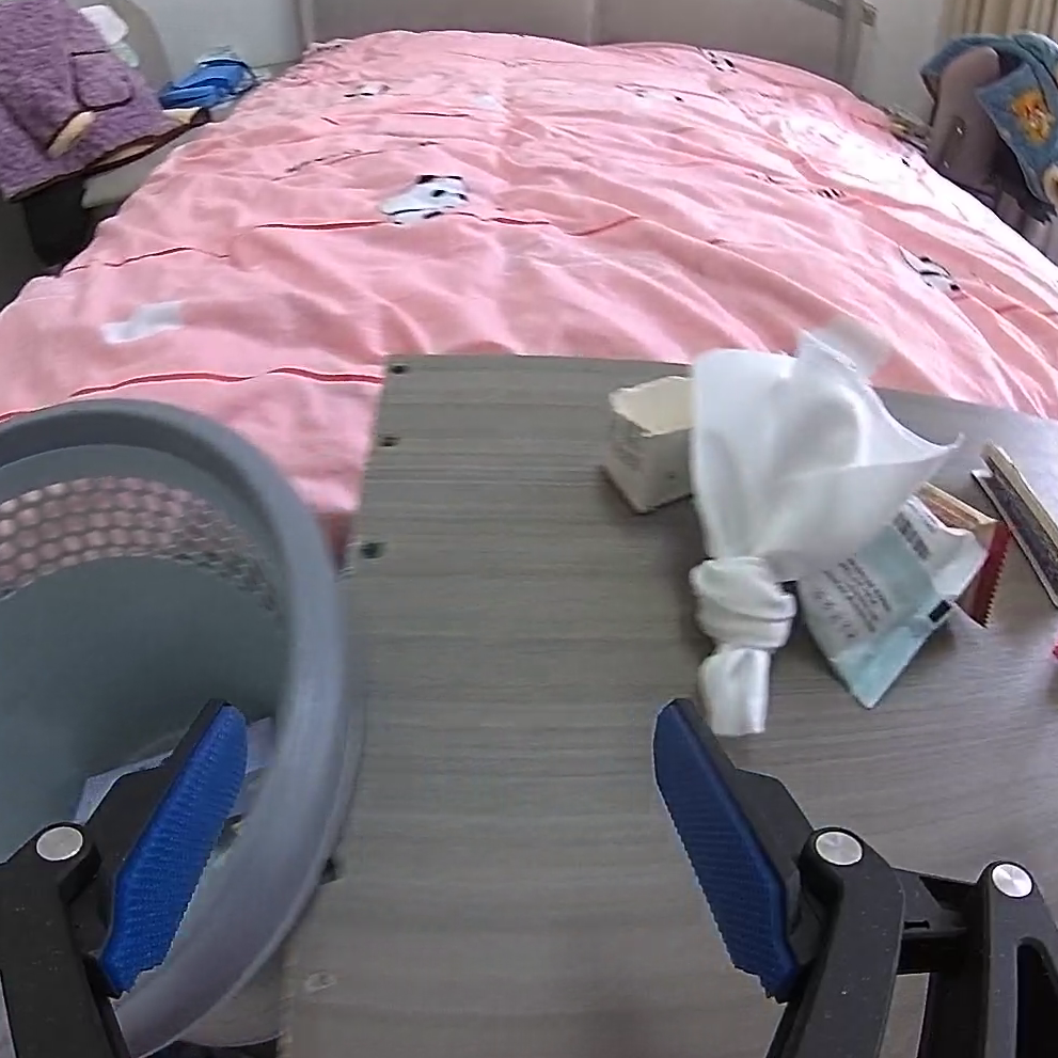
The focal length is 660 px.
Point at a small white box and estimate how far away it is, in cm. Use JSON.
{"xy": [644, 458], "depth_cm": 22.1}
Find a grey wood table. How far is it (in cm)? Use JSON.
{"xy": [500, 629], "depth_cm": 21.3}
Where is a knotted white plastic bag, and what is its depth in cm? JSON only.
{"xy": [799, 447], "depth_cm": 17.6}
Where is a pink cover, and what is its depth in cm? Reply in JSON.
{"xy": [553, 202], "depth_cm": 57.7}
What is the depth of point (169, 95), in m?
1.290
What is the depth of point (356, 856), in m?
0.168
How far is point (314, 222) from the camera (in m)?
0.566
